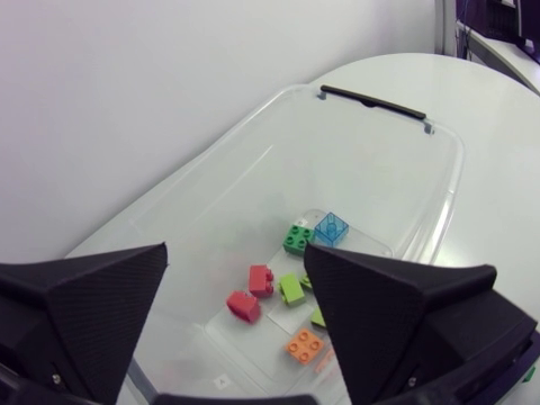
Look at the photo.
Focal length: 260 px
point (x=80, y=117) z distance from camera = 308 millimeters.
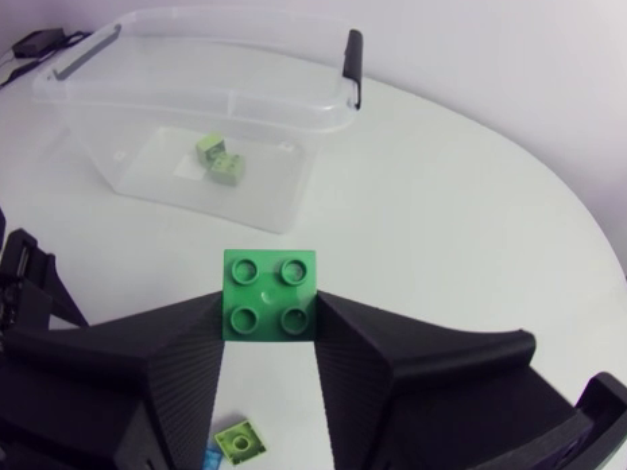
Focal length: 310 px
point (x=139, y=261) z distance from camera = 279 millimeters.
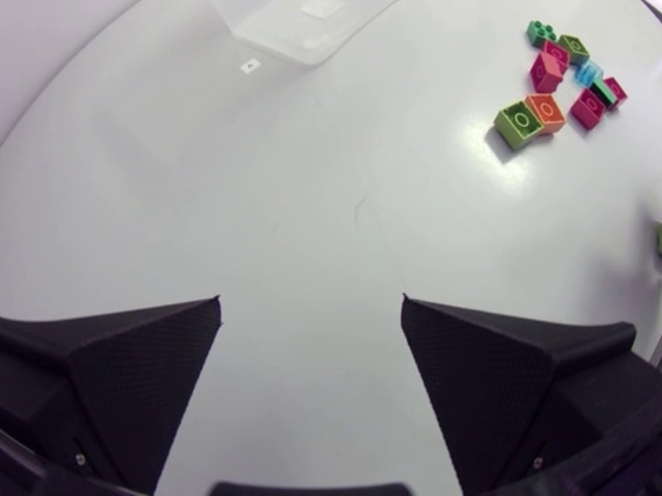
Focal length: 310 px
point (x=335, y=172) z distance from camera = 235 millimeters.
